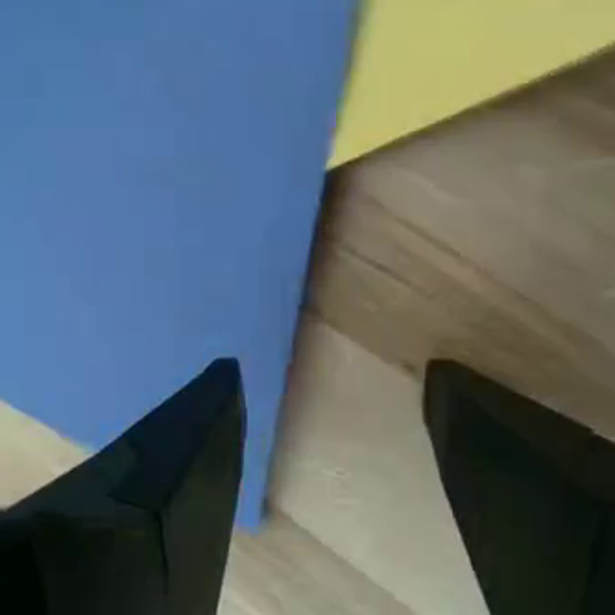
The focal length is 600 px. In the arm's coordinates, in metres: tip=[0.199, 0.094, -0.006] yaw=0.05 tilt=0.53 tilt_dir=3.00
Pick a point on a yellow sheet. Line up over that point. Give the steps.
Yellow sheet: at (482, 17)
Where the gripper would land: (354, 382)
Gap right in the image: about 0.019 m
Gap up in the image: about 0.061 m
Image right, in the arm's axes = (cos(yaw), sin(yaw)) = (cos(0.05), sin(0.05)) = (0.999, 0.050)
Image up, in the arm's axes = (-sin(yaw), cos(yaw)) = (-0.050, 0.999)
Move = gap right * image right + gap up * image up = 0.019 * (0.999, 0.050) + 0.061 * (-0.050, 0.999) = (0.016, 0.062) m
Target = tip + move = (0.199, 0.094) + (0.016, 0.062) = (0.215, 0.156) m
Distance to move = sqrt(0.016^2 + 0.062^2) = 0.064 m
Lined up before the move (within 0.02 m)? 0.064 >= 0.02, so no
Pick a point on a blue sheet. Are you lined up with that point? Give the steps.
Blue sheet: at (19, 126)
Where the gripper would land: (354, 382)
Gap right in the image: about -0.079 m
Gap up in the image: about 0.046 m
Image right, in the arm's axes = (cos(yaw), sin(yaw)) = (cos(0.05), sin(0.05)) = (0.999, 0.050)
Image up, in the arm's axes = (-sin(yaw), cos(yaw)) = (-0.050, 0.999)
Move = gap right * image right + gap up * image up = -0.079 * (0.999, 0.050) + 0.046 * (-0.050, 0.999) = (-0.081, 0.042) m
Target = tip + move = (0.199, 0.094) + (-0.081, 0.042) = (0.118, 0.136) m
Distance to move = sqrt((-0.081)^2 + 0.042^2) = 0.091 m
Lined up (within 0.02 m)? 0.091 >= 0.02, so no
